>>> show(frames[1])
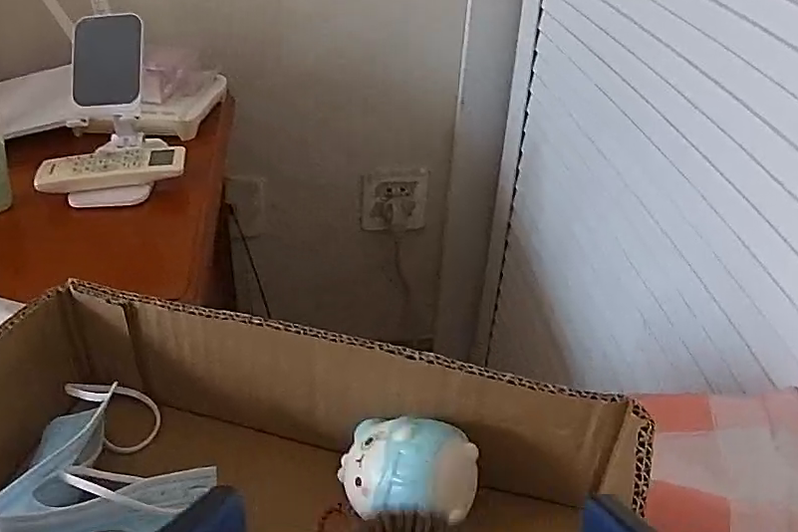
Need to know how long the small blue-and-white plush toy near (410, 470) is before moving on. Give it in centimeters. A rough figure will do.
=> Approx. 5 centimetres
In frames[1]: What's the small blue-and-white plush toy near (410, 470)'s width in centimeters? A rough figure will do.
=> Approx. 3 centimetres
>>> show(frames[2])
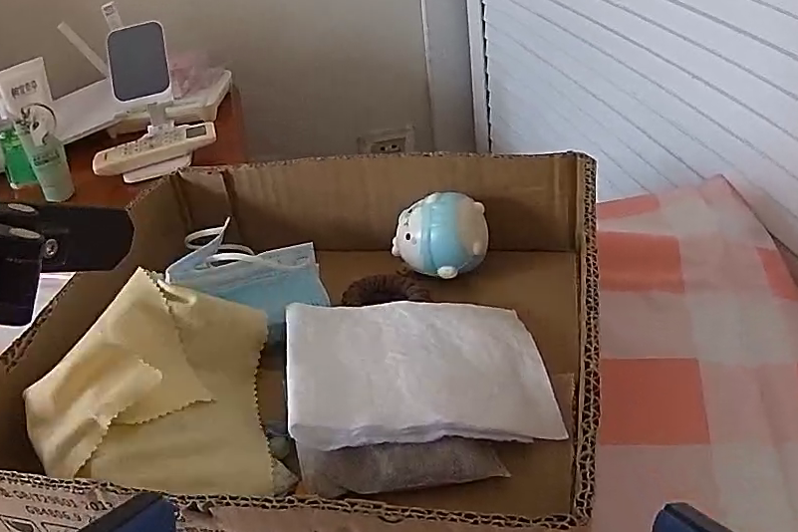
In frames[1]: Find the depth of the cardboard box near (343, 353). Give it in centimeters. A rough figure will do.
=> Approx. 28 centimetres
